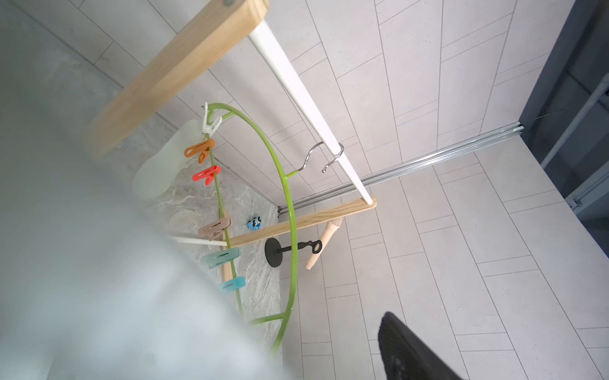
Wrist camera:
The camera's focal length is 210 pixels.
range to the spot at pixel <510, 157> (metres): 0.721
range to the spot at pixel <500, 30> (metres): 0.474
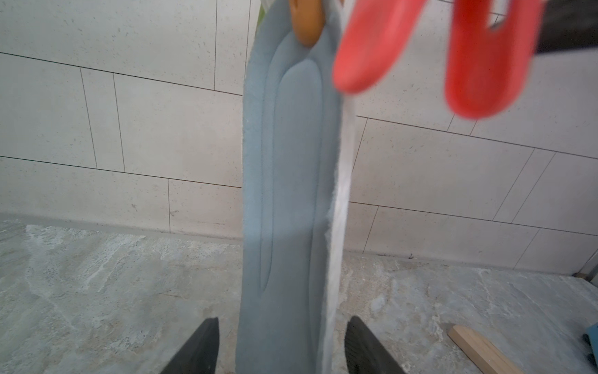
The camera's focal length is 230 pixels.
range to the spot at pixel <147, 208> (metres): 0.331
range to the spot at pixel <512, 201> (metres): 0.409
